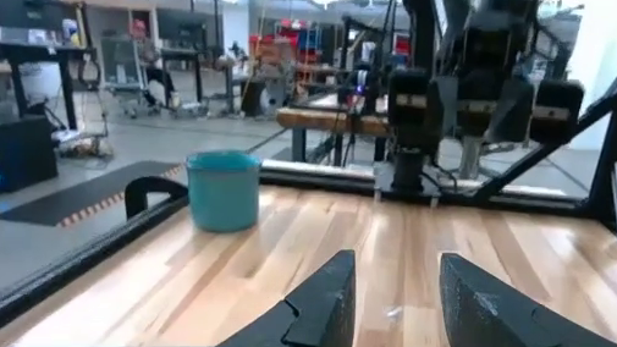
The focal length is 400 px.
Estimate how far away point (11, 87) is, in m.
3.55
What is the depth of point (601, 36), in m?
4.07
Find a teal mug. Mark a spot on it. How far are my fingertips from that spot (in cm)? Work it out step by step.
Where the fingertips would meet: at (403, 274), depth ~ 11.0 cm
Teal mug: at (221, 170), depth ~ 54.3 cm
Ahead = object depth - fingertip depth = 54.3 - 11.0 = 43.3 cm
Right of the fingertips ~ -21.0 cm
Down from the fingertips ~ -6.7 cm
Straight-line distance = sqrt(ahead**2 + right**2 + down**2) = sqrt(43.3**2 + (-21.0)**2 + (-6.7)**2) = 48.6 cm
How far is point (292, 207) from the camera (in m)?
0.69
